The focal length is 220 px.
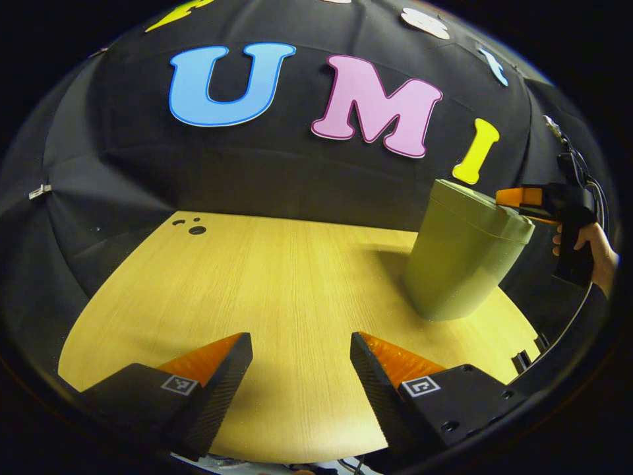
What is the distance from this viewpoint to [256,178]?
1.934 feet

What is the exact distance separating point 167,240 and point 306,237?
0.41 m

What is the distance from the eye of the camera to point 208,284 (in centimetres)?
37.6

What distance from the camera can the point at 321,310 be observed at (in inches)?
14.79

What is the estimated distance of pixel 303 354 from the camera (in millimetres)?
276

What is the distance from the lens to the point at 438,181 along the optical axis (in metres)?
0.37

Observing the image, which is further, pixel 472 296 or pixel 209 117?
pixel 209 117

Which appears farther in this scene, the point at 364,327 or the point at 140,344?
the point at 364,327

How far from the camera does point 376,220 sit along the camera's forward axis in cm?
73.5

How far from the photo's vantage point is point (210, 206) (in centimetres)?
63.7

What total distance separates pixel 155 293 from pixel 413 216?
0.80 metres

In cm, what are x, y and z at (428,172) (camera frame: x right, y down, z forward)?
(36.9, -24.0, 59.2)

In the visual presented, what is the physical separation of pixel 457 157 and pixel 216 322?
2.720 feet

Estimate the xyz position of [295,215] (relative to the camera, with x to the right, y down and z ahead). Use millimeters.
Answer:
(-68, -84, 693)

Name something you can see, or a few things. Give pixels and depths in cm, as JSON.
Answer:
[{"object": "wooden counter", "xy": [271, 297], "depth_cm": 38.4}, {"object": "green garbage bin", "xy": [459, 264], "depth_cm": 30.4}]

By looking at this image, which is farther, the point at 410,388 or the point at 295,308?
the point at 295,308

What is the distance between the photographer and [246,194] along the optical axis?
0.62 meters

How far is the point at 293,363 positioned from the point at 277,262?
0.28 metres
